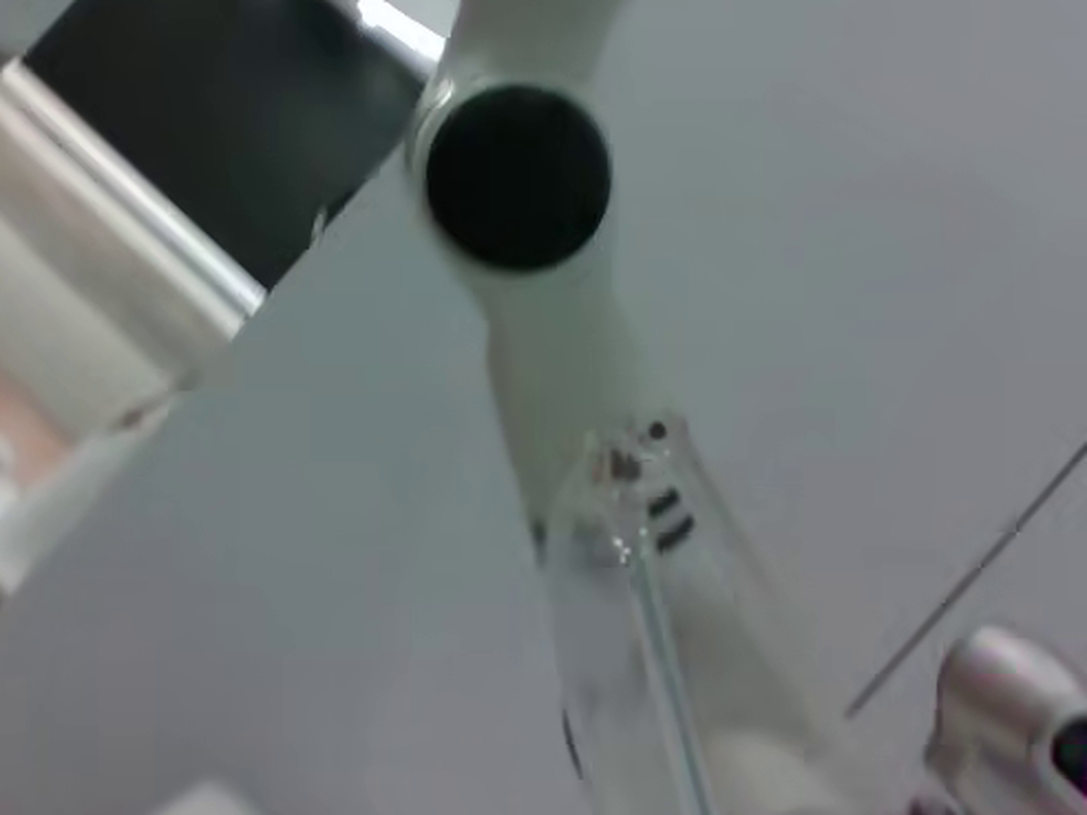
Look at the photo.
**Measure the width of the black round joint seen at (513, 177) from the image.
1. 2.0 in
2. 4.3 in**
1.

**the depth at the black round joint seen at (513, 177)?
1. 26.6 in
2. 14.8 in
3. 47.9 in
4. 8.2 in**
2.

